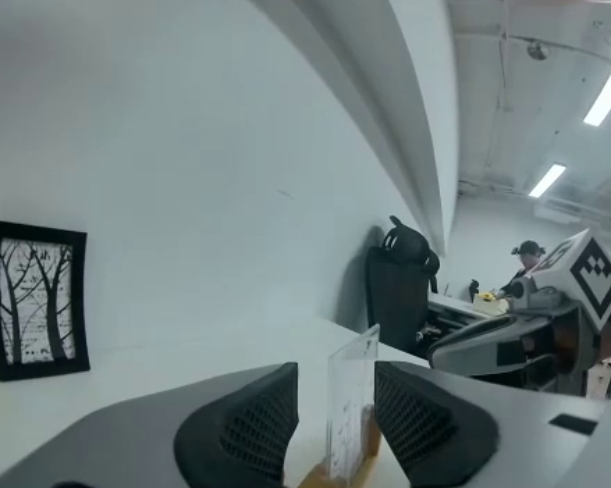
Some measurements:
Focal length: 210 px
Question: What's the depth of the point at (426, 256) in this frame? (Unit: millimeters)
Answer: 942 mm

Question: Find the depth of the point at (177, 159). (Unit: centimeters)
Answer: 25.3 cm

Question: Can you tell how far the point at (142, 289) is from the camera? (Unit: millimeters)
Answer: 240 mm

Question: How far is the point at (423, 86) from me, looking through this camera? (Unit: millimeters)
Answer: 511 mm

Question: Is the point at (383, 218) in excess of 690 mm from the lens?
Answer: yes

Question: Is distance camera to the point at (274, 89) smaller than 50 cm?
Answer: yes

